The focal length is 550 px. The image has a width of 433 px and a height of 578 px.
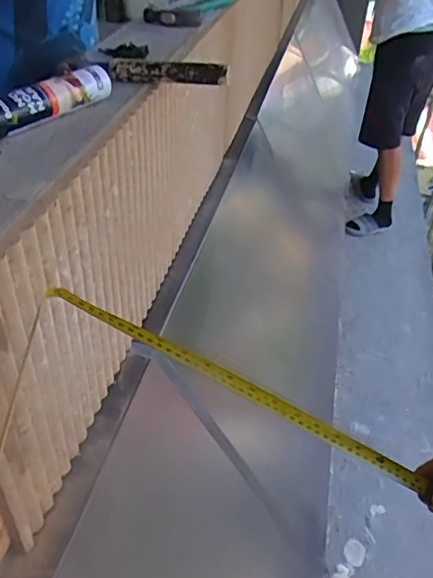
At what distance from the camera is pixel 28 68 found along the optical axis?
1.057m

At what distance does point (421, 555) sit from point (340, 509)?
252 millimetres

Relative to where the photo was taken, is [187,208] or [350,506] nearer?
[187,208]

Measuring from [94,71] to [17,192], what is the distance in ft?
0.980

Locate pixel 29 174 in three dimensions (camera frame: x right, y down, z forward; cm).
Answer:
(-23.1, -13.9, 71.0)

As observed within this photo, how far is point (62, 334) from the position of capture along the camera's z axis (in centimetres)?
71.2

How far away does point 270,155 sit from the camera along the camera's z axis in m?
2.476

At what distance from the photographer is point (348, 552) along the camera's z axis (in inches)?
57.98

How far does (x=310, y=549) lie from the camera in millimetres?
1458

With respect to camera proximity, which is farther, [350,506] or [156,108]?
[350,506]

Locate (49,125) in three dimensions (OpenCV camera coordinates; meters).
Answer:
(-0.227, -0.221, 0.790)

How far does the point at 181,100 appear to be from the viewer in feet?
3.681

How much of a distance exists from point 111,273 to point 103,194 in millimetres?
129

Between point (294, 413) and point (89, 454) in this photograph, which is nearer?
point (294, 413)

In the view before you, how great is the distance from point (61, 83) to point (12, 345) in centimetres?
41.4

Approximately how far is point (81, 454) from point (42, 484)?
0.354 feet

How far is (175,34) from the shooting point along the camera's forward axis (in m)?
1.277

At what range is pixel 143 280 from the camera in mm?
1061

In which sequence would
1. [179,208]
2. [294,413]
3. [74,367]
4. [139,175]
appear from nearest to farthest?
[294,413] < [74,367] < [139,175] < [179,208]

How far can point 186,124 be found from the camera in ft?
4.001

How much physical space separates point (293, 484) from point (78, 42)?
120.2cm

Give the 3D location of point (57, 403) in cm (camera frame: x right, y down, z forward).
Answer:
(-21.3, 15.4, 73.8)

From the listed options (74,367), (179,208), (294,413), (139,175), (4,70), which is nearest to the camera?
(294,413)
